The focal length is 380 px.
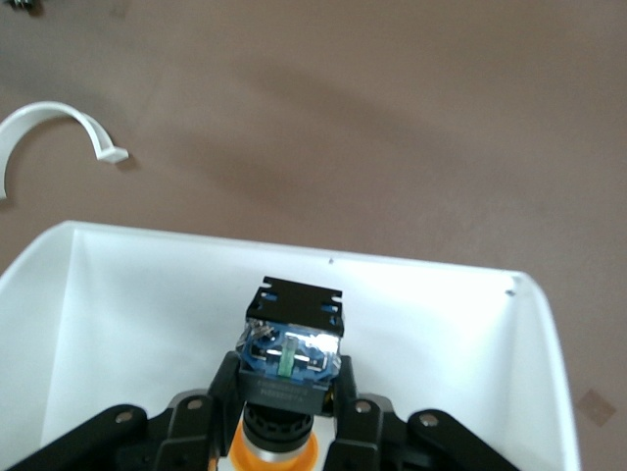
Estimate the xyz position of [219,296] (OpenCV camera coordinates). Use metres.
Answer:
(-0.055, 0.034, 0.218)

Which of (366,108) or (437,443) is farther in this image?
(366,108)

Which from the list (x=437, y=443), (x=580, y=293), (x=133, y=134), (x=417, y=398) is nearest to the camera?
(x=437, y=443)

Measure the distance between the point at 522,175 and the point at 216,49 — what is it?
37.6 cm

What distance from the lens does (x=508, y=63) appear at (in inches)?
15.84

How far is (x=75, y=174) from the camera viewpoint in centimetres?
46.6

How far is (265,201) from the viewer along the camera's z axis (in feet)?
1.409

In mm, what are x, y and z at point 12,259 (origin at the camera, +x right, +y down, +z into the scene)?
(-381, 28, 471)

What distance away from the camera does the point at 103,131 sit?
46.2 centimetres

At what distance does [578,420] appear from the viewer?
369mm

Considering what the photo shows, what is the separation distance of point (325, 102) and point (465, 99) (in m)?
0.152

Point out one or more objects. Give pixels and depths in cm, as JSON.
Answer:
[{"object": "yellow button", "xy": [289, 358], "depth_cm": 13.2}]

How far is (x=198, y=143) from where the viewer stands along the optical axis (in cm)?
44.6

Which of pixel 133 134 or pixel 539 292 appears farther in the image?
pixel 133 134

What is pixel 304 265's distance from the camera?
0.674ft

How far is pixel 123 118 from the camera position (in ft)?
1.516

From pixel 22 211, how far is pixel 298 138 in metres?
0.362

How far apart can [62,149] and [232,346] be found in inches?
16.00
